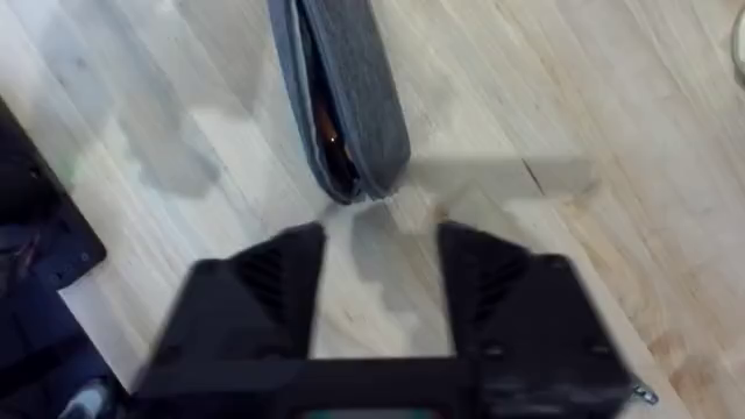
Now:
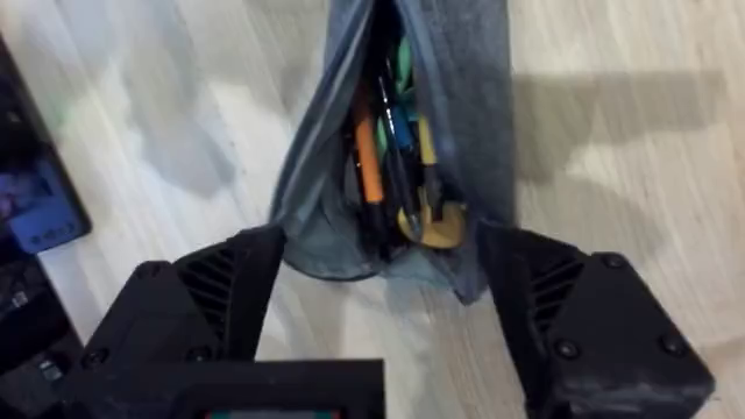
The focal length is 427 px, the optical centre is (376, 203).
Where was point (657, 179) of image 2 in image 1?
[503, 90]
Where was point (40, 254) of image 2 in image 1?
[60, 292]
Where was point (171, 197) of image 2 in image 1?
[171, 205]
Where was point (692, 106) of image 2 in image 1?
[505, 40]
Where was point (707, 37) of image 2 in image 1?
out of view
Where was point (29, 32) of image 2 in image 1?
[39, 109]
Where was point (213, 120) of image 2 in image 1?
[196, 136]
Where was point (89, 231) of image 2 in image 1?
[104, 255]
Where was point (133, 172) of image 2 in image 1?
[137, 195]
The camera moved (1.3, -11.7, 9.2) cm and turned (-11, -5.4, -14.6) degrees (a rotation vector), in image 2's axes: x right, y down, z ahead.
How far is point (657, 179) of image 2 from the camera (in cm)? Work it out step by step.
Same point in image 1: (503, 90)
Lens distortion: small
Without the rotation = (503, 90) rotated by (11, 5.4, 14.6) degrees = (597, 37)
Parallax in y = 37 - 179 = -142 px
Pixels from centre = 37 - 203 = -166 px
Depth = (focal length * move down - pixels from centre * move ahead) / parallax = (427 * (-11.7) - (-166) * 9.2) / (-142) = (-4995.9 - (-1527.2)) / (-142) = -3468.7 / (-142) = 24.4 cm
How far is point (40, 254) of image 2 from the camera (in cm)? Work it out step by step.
Same point in image 1: (60, 292)
Lens distortion: small
Without the rotation = (60, 292) rotated by (11, 5.4, 14.6) degrees = (118, 135)
Parallax in y = 135 - 254 = -119 px
Pixels from centre = 135 - 203 = -68 px
Depth = (focal length * move down - pixels from centre * move ahead) / parallax = (427 * (-11.7) - (-68) * 9.2) / (-119) = (-4995.9 - (-625.6)) / (-119) = -4370.3 / (-119) = 36.7 cm
